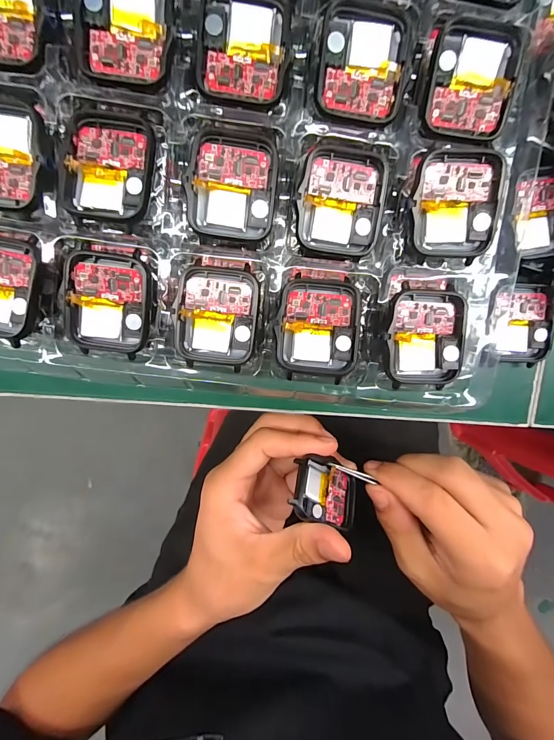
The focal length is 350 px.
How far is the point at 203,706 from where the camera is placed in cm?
25.8

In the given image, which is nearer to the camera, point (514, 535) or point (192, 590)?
point (514, 535)

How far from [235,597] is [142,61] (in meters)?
0.265

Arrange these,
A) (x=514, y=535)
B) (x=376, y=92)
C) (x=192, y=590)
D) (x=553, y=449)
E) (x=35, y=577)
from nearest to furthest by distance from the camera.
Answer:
(x=376, y=92), (x=514, y=535), (x=192, y=590), (x=553, y=449), (x=35, y=577)

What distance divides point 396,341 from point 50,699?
13.85 inches

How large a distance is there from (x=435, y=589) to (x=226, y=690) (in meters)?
0.186

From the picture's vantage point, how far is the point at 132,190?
0.147m

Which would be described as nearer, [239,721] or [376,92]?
[376,92]

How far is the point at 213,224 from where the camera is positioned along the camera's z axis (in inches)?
6.09

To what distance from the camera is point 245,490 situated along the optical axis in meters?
0.210

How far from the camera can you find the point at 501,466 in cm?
84.7

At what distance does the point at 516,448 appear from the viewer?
79.4 centimetres

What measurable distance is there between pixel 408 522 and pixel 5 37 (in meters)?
0.299

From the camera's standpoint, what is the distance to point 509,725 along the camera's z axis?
0.939 ft

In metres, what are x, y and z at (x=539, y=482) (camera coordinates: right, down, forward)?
(0.737, 0.316, 0.978)

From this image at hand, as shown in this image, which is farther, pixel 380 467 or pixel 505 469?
pixel 505 469

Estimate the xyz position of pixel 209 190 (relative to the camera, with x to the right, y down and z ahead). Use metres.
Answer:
(-0.030, -0.078, 0.153)

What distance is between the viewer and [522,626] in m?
0.242

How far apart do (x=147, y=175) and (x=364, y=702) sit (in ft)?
1.213

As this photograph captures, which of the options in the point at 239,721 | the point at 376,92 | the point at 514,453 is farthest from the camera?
the point at 514,453

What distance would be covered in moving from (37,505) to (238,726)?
883mm

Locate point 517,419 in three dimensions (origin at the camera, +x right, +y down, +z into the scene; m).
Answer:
(0.145, 0.029, 0.210)

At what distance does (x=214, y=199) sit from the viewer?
15.4 centimetres
